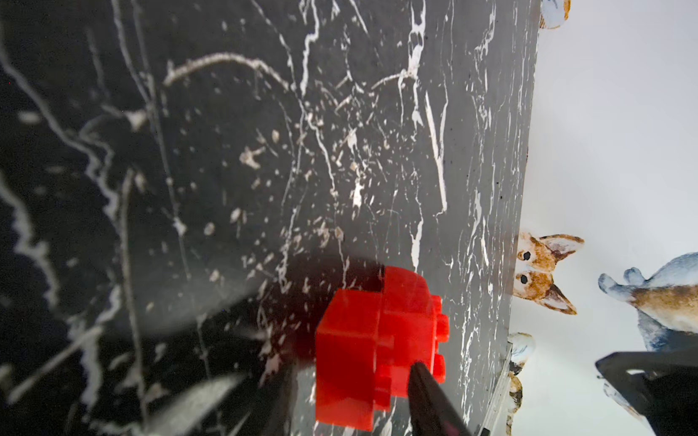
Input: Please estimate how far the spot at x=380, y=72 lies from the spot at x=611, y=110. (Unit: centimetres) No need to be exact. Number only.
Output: 49
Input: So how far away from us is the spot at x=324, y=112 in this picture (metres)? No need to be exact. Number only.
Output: 0.10
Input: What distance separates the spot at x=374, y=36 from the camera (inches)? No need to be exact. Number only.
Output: 4
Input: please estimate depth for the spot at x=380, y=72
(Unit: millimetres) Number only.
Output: 117
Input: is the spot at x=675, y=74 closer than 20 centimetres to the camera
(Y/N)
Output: N
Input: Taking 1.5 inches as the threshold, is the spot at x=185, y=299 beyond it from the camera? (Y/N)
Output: Y
